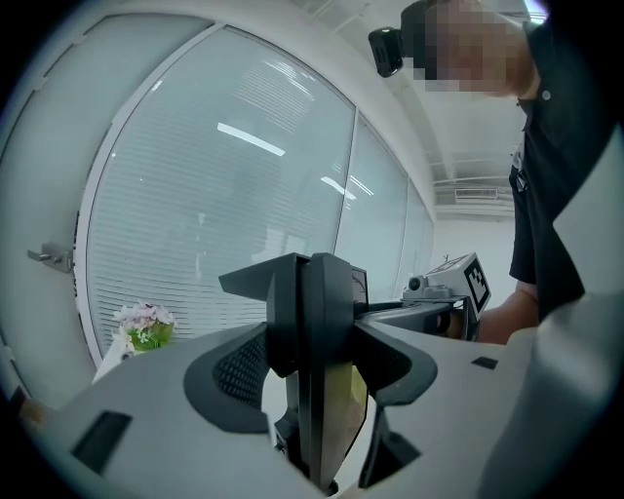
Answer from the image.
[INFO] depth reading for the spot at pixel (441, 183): 2.41 m.
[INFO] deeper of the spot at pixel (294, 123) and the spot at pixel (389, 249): The spot at pixel (389, 249).
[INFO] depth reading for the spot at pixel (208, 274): 0.48 m.
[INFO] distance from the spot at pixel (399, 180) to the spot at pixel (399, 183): 0.03 m.
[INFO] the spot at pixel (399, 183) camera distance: 1.34 m.
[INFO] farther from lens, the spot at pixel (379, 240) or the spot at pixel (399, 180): The spot at pixel (399, 180).
